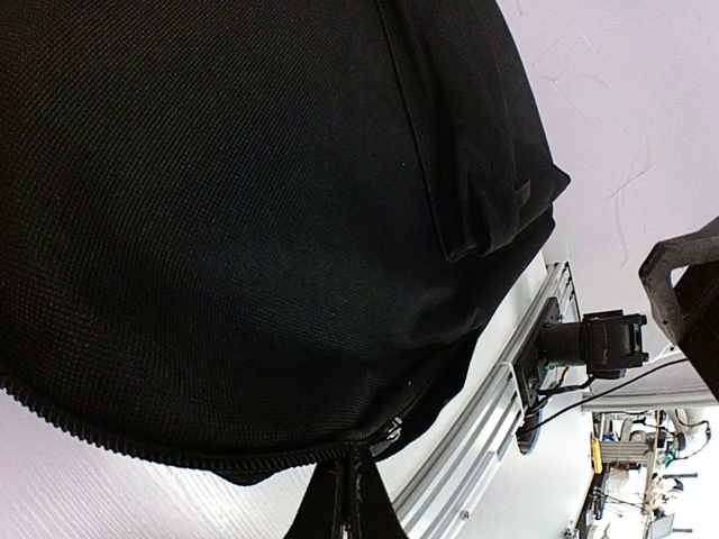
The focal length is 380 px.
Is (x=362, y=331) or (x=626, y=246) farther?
(x=626, y=246)

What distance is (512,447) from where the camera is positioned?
42.2cm

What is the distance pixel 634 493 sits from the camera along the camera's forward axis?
75.15 inches

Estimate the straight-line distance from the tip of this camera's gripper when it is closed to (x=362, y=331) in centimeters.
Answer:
4.1

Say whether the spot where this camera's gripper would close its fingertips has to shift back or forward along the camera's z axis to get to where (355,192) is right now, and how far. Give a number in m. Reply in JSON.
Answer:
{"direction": "forward", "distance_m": 0.032}

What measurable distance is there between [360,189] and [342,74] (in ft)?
0.14

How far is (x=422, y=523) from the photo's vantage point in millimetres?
283

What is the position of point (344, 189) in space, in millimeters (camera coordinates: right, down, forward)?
(-2, -24, 122)

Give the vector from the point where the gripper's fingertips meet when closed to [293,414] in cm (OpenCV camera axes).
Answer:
(-1.5, -1.1, 0.3)

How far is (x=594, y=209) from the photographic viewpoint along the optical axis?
0.54m

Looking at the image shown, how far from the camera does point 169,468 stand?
0.17m

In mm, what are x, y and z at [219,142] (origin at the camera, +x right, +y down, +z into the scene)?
(-33, -31, 90)

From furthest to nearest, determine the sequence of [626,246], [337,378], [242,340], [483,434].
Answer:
[626,246] → [483,434] → [337,378] → [242,340]

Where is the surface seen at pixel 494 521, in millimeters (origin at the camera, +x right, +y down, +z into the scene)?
(181, 323, 378)

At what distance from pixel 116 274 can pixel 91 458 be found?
0.14 metres

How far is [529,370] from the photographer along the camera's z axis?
0.45 metres

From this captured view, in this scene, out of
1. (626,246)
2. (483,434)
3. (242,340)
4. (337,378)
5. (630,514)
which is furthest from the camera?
(630,514)

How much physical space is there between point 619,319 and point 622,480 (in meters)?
3.12

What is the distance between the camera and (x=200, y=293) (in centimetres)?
8.6

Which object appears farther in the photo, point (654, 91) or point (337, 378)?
point (654, 91)

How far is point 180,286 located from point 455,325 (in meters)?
0.12

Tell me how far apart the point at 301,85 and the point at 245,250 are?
0.181 ft

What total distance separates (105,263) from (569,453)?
2.619 ft

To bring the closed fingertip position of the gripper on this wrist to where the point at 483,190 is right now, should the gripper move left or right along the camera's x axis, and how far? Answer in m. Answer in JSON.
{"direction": "right", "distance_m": 0.062}

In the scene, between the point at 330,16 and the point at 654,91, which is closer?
the point at 330,16

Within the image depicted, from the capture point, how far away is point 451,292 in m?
0.17

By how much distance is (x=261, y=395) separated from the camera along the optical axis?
92 millimetres
